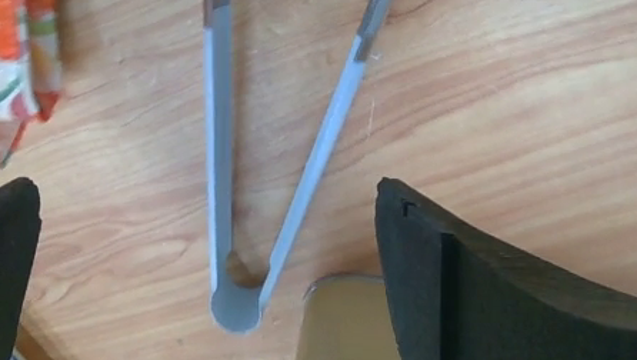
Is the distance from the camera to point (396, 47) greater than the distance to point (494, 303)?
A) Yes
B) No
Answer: A
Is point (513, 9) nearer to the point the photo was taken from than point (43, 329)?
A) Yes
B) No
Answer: A
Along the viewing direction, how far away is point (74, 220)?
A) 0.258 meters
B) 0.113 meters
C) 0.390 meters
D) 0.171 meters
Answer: A
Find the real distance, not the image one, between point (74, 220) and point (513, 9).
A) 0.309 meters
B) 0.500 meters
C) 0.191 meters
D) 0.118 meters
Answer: C
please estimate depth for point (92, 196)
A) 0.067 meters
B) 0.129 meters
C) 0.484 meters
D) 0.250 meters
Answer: D
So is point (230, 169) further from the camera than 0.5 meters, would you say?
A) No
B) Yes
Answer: A
